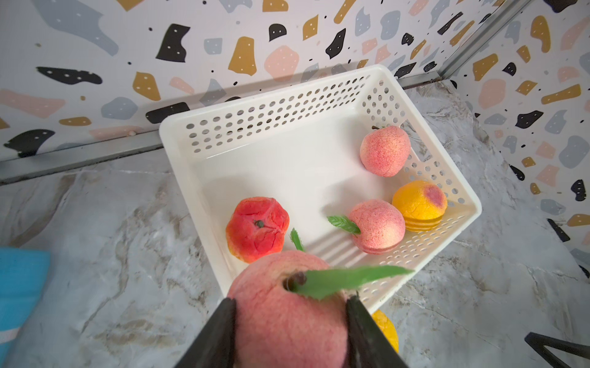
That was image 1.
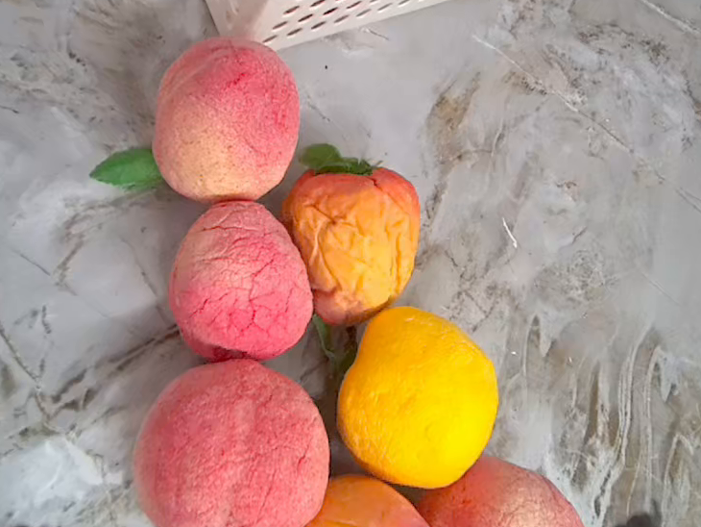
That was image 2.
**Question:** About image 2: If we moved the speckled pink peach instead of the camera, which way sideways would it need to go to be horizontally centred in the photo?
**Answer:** right

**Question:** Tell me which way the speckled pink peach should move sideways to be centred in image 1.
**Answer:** left

